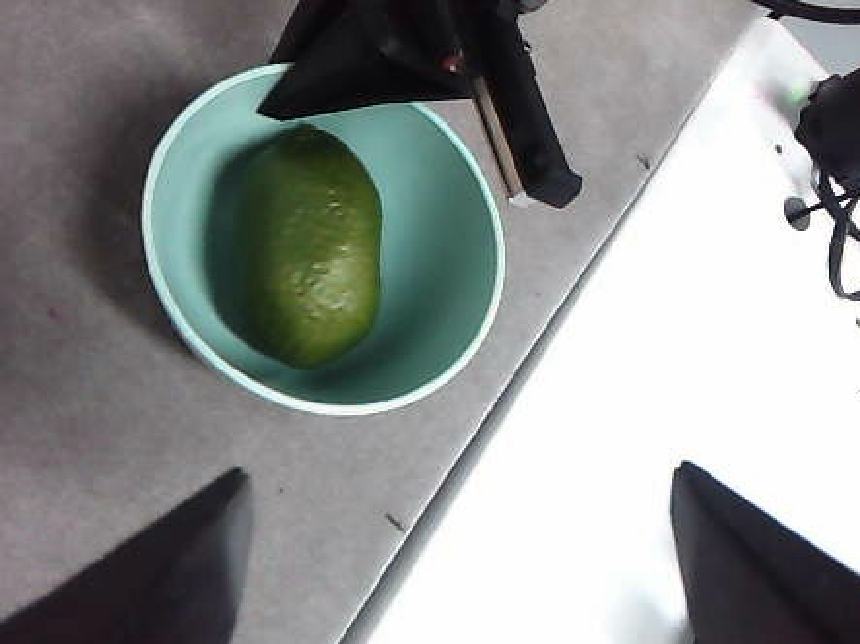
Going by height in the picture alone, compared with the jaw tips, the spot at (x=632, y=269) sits higher.
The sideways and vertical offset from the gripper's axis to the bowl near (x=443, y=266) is 0.4 in left and 1.5 in down.
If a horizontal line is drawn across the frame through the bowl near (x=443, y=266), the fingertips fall below it.
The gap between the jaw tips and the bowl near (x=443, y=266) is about 8.1 in.
